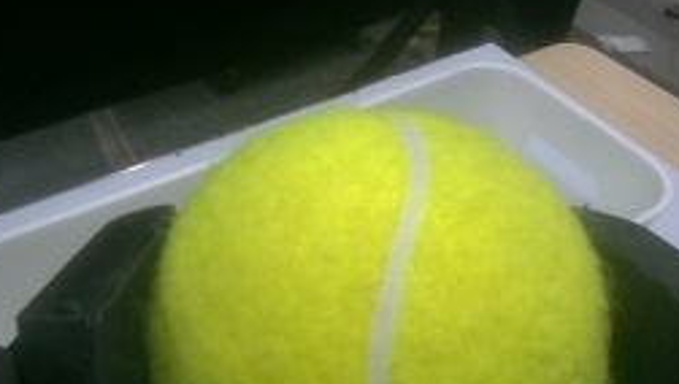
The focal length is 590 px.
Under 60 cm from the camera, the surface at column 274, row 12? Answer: nope
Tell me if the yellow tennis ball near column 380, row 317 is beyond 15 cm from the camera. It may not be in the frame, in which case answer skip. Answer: nope
